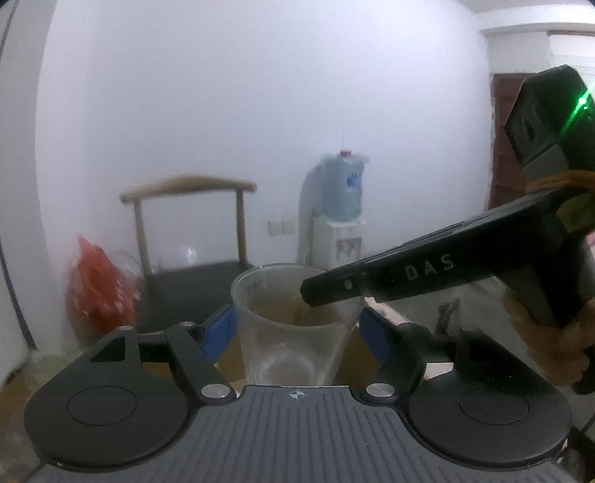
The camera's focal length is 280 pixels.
Operator: From where this photo was taken, how far away is the spot at pixel (100,255)?
[A] 67.2 centimeters [B] 96.3 centimeters [C] 46.9 centimeters
Robot: [B]
Operator: what depth is the spot at pixel (163,127) at
[A] 51.7 centimeters [B] 130.0 centimeters [C] 82.0 centimeters [D] 32.6 centimeters
Robot: [B]
Operator: closer one? the spot at pixel (302,159) / the spot at pixel (257,86)
[A] the spot at pixel (257,86) [B] the spot at pixel (302,159)
Robot: [A]
Operator: So how far is the spot at pixel (163,127) from the spot at pixel (302,159)?
[A] 27.2 centimeters [B] 86.4 centimeters [C] 48.4 centimeters
Robot: [B]
